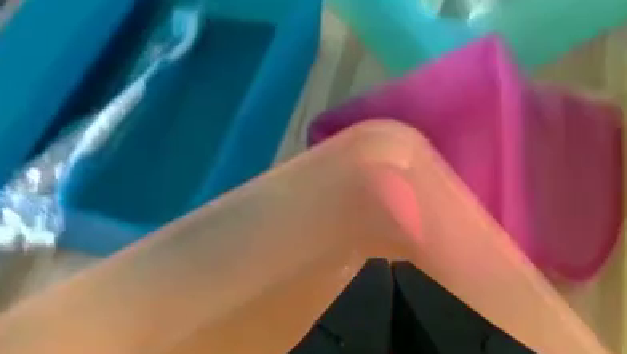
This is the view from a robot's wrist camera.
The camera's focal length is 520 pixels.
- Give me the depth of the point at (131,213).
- 24.6 cm.
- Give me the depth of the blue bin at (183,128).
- 27.4 cm.
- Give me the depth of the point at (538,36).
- 25.5 cm.
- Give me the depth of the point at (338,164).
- 19.3 cm.
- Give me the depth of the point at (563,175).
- 20.9 cm.
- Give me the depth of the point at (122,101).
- 23.2 cm.
